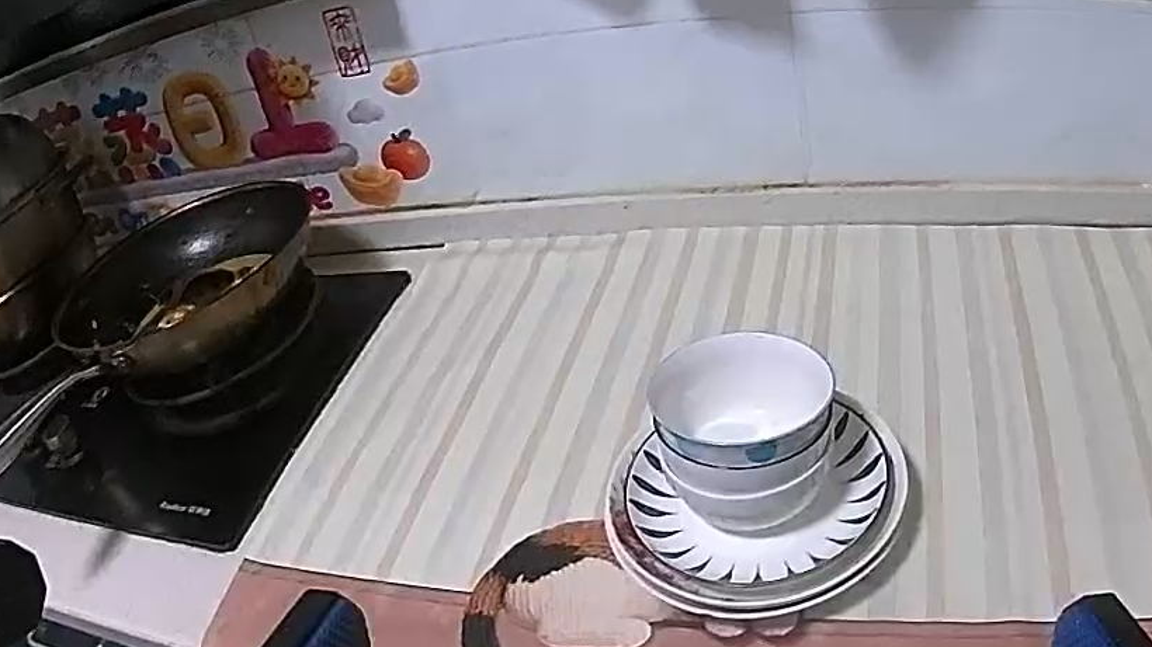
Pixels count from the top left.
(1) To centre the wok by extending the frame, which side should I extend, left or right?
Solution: left
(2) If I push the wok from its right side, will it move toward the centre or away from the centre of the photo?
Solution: away from the centre
